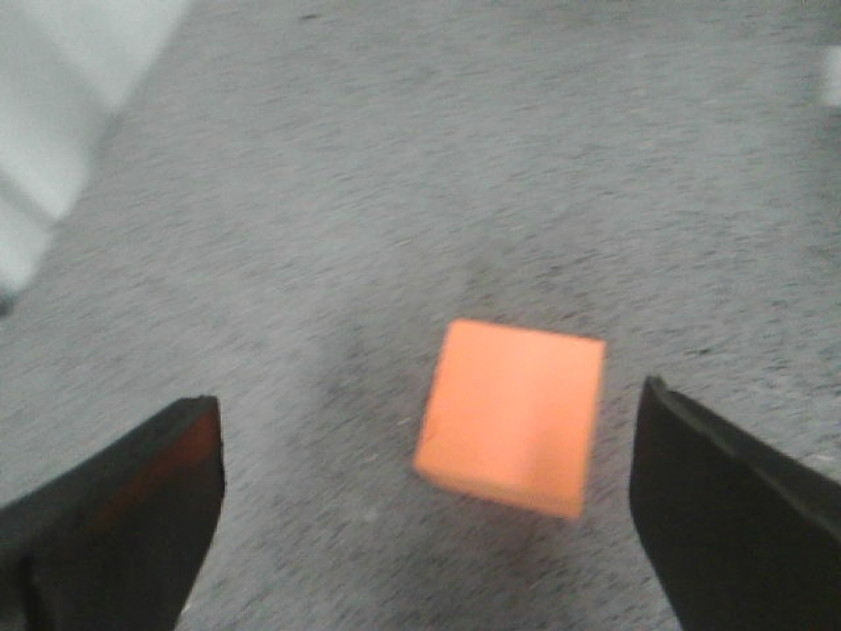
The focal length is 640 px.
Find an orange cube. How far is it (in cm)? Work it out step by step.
Pixel: (513, 414)
Edge pixels: (428, 404), (594, 430)
Span in pixels = √((594 - 428)² + (430 - 404)²) = 168 px
Actual span ≈ 6.3 cm
Depth = focal length × actual span / span in pixels = 640 × 6.3 / 168 = 24.0 cm
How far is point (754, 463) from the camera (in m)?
0.08
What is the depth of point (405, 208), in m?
0.37
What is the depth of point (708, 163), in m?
0.33
